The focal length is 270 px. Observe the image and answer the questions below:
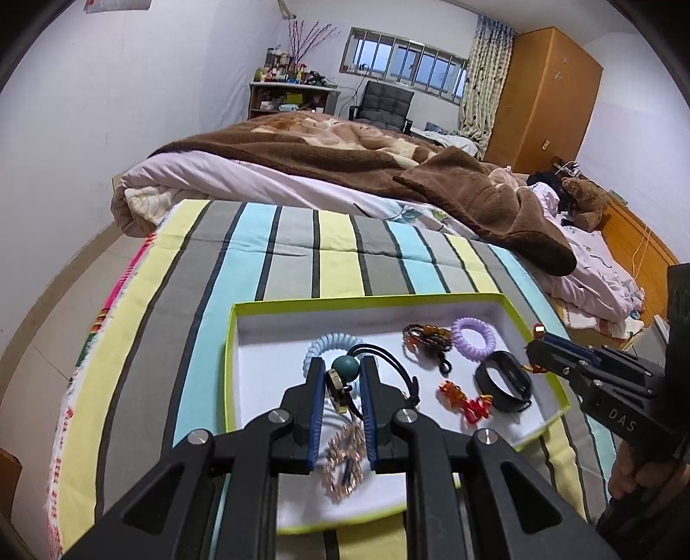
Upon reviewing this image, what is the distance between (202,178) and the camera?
17.93 inches

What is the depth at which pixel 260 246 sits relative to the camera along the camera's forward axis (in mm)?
281

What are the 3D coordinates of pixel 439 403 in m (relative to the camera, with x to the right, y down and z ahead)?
(0.078, 0.085, 0.188)

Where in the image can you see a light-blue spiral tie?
(317, 345)

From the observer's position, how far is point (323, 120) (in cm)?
120.1

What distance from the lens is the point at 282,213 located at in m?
0.340

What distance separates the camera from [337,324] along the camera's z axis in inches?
8.56

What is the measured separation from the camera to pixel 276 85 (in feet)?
5.626

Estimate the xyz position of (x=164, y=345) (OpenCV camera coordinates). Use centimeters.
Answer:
(-14.0, 3.9, 17.5)

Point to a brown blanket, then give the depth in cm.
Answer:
[345,160], 64.5 cm

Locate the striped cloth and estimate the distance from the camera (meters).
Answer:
(302, 254), 0.286 meters

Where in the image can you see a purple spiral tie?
(472,340)

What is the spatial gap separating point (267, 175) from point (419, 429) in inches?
21.80

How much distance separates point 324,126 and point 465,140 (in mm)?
1614

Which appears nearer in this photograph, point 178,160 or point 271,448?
point 271,448

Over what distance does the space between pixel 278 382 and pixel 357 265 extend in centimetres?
16.1

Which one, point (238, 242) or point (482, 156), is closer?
point (238, 242)

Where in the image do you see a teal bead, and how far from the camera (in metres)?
(345, 367), 0.123 metres

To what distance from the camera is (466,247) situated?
388 mm

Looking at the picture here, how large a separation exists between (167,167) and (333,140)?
0.544 m

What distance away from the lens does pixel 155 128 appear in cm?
94.1

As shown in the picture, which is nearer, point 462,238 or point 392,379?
point 392,379

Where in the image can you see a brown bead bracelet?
(427, 338)
